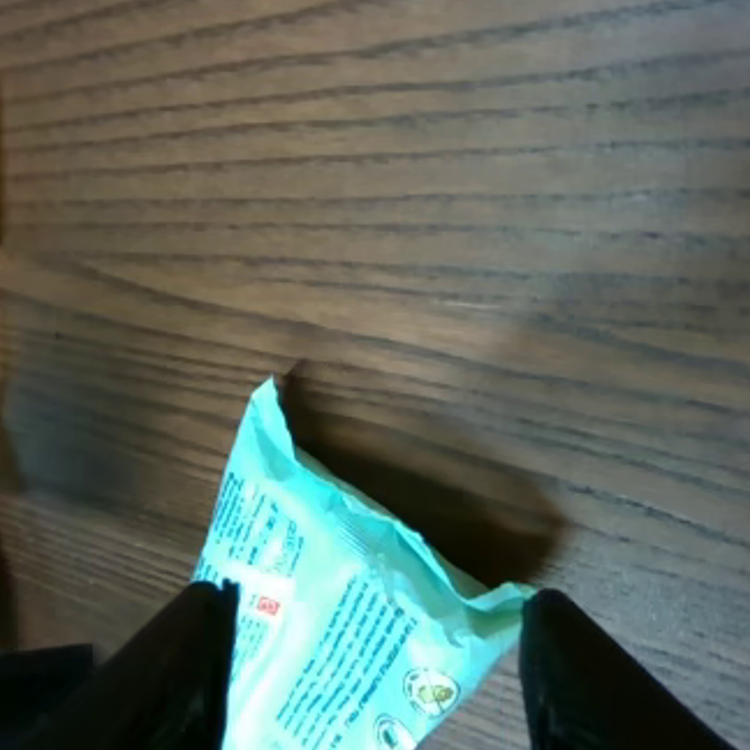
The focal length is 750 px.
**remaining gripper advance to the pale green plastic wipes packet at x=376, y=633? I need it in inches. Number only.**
2.0

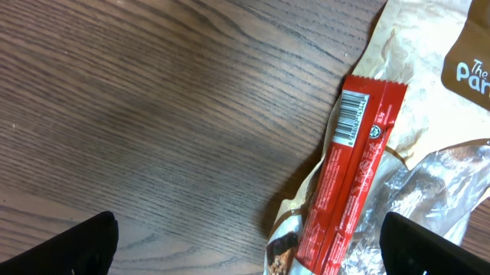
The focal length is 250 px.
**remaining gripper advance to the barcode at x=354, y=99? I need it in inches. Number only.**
2.9

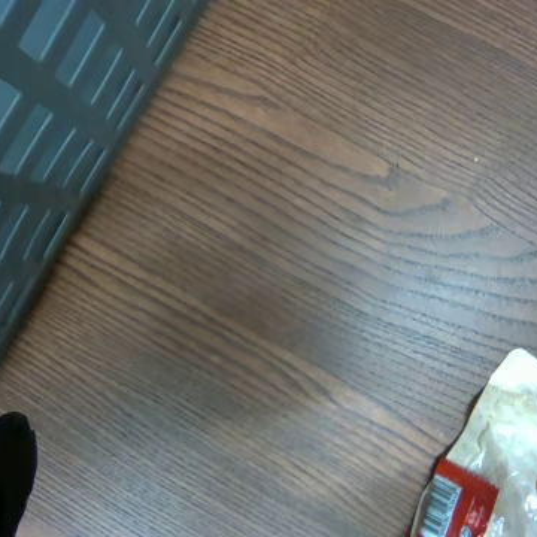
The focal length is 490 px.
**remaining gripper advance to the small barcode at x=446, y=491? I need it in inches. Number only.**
4.5

